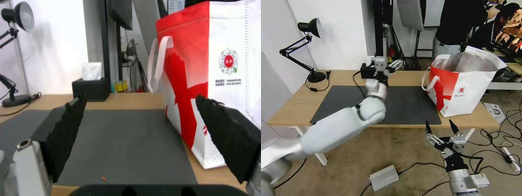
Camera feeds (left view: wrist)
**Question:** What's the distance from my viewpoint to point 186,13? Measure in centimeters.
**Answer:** 30.8

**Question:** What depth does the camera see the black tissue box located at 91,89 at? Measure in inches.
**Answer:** 30.7

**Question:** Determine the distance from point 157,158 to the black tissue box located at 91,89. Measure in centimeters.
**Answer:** 54.4

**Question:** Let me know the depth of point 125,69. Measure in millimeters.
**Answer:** 1957

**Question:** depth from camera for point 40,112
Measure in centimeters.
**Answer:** 69.1

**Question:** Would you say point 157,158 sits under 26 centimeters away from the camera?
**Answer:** No

